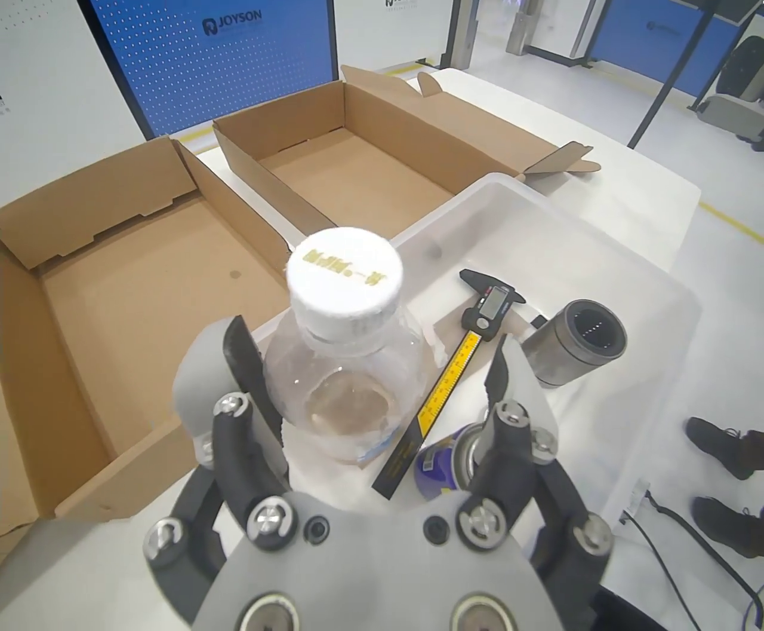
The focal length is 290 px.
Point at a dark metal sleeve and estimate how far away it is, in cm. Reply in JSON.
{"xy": [576, 349], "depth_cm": 20.3}
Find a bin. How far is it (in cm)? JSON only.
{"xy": [597, 236], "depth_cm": 22.6}
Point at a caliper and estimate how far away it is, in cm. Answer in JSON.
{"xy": [447, 382], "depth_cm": 24.4}
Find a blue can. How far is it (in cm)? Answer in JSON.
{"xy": [439, 472], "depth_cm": 16.1}
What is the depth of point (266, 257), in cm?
30.5
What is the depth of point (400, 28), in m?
2.301
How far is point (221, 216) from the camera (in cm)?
34.1
